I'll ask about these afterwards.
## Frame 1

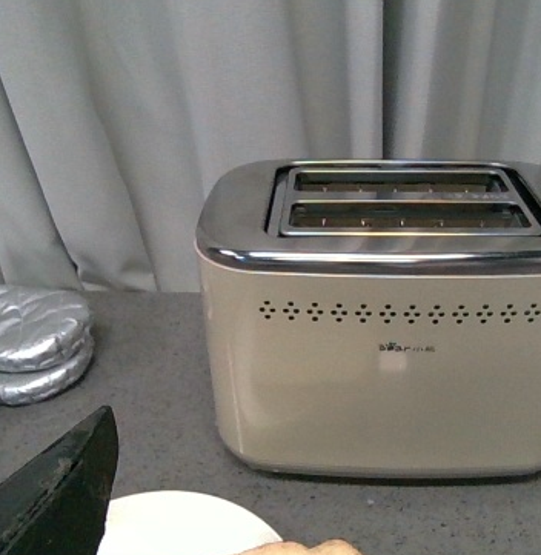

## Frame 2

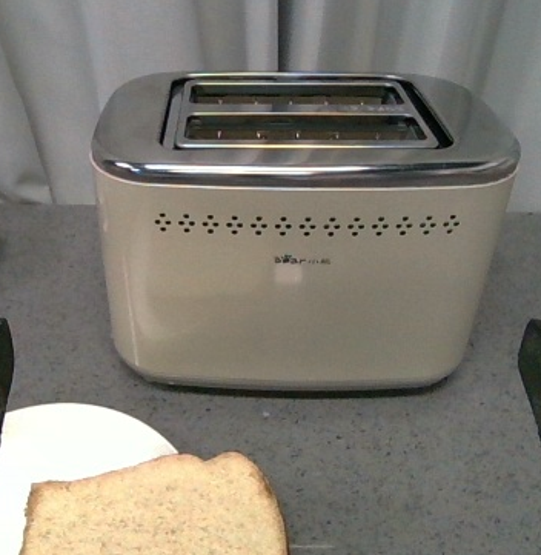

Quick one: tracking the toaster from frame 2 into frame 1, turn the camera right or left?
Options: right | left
right
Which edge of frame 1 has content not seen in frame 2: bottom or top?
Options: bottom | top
top
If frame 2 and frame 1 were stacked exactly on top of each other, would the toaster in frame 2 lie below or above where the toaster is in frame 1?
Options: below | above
above
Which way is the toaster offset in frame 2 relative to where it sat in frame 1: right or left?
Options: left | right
left
